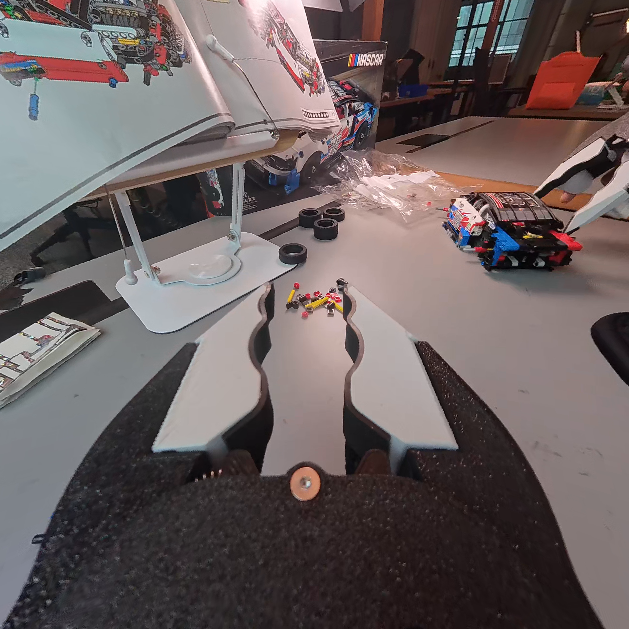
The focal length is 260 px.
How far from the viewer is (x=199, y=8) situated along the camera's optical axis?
0.805 ft

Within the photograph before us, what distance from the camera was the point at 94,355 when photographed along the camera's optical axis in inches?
10.90

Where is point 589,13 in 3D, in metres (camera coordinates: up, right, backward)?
(4.435, 4.054, -3.886)

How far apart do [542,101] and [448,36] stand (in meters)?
3.553

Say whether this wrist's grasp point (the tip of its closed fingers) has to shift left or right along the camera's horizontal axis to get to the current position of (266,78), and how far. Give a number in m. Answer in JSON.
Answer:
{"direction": "left", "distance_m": 0.053}

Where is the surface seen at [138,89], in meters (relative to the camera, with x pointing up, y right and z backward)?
(0.165, -0.130, -0.194)

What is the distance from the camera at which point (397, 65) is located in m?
2.704

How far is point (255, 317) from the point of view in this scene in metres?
0.106

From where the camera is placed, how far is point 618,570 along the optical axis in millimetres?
146

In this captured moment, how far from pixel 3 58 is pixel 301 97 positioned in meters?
0.297

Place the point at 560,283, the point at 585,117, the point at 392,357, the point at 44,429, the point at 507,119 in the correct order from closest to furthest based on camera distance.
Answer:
the point at 392,357 < the point at 44,429 < the point at 560,283 < the point at 507,119 < the point at 585,117

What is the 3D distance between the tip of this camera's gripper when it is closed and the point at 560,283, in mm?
374

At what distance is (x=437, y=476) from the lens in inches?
2.23

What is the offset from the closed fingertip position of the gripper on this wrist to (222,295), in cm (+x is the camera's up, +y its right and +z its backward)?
(1.0, -11.9, -19.0)

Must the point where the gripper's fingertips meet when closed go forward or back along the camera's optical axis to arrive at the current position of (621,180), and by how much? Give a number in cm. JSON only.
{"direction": "forward", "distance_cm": 15.9}

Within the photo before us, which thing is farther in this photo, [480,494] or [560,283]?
[560,283]

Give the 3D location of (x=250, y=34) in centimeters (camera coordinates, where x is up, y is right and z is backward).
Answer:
(29.7, -6.8, -28.0)

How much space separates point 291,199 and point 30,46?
0.462m

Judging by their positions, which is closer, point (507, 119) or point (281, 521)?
point (281, 521)

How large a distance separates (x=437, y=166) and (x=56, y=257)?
2.457m

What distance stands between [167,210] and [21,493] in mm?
2069

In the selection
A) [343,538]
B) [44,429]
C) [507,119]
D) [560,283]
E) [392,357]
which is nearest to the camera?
[343,538]

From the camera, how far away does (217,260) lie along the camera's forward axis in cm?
39.2

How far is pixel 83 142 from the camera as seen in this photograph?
18.2cm

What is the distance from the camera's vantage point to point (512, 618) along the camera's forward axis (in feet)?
0.123

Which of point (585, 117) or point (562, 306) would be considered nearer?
point (562, 306)

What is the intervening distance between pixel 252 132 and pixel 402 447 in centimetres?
32.9
